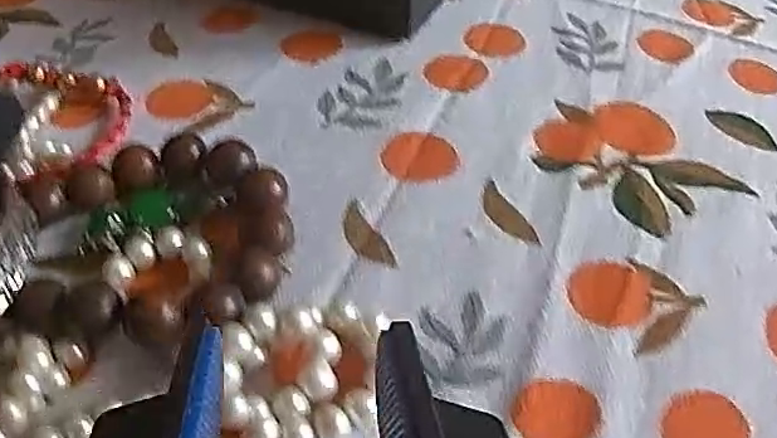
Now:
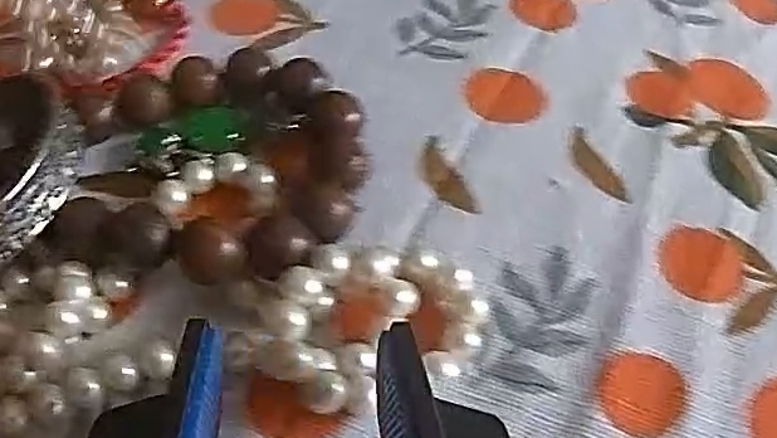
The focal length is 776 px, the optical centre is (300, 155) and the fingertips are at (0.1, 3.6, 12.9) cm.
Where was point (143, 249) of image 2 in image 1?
[95, 320]
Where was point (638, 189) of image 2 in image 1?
[547, 231]
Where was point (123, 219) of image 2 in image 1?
[76, 295]
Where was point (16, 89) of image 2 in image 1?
out of view
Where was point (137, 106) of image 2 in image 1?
[83, 191]
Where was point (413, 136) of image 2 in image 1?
[335, 202]
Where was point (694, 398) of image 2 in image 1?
[607, 415]
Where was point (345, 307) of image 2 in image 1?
[276, 359]
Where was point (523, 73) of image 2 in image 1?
[437, 134]
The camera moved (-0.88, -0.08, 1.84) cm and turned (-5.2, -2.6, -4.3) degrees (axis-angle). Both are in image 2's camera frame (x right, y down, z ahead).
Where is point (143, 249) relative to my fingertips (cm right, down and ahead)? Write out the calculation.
Same point in image 1: (95, 320)
Lens distortion: too large to triangulate
Depth by eye ≈ 14.9 cm
Right of the camera = (x - centre x) * depth / focal length = (143 - 300) * 14.9 / 776 = -3.0 cm
Down from the camera = (y - centre y) * depth / focal length = (249 - 155) * 14.9 / 776 = 1.8 cm
Offset = (right, down, depth) - fingertips = (-3.0, 1.8, 14.9) - (0.1, 3.6, 12.9) = (-3.1, -1.8, 2.0) cm
Between the fingers? no
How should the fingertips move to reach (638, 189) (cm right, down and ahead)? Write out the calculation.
Same point in image 1: (547, 231)
Lens distortion: too large to triangulate
Depth by eye ≈ 17.2 cm
Right of the camera ≈ 8.0 cm
Down from the camera ≈ 0.8 cm
Offset = (right, down, depth) - fingertips = (8.0, 0.8, 17.2) - (0.1, 3.6, 12.9) = (7.9, -2.8, 4.3) cm
Between the fingers? no
